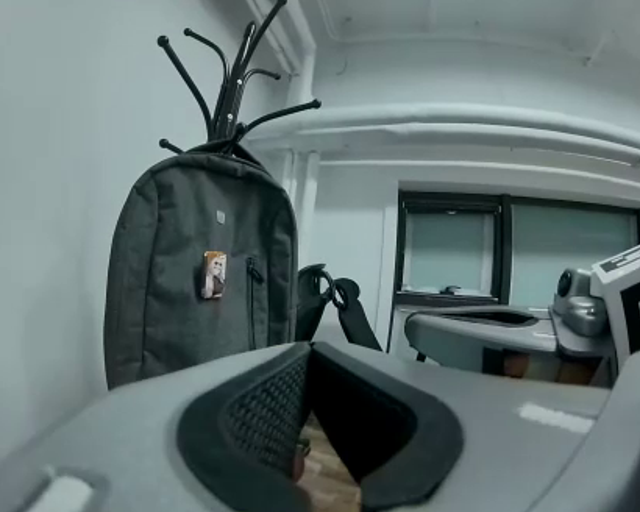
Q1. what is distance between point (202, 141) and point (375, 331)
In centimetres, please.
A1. 173.0 centimetres

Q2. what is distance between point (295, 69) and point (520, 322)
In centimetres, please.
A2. 219.0 centimetres

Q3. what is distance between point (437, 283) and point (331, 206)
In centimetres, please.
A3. 112.0 centimetres

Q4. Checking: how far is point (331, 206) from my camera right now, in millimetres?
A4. 1792 millimetres

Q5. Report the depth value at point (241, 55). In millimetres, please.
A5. 424 millimetres

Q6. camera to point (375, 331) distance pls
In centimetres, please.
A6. 170.1 centimetres

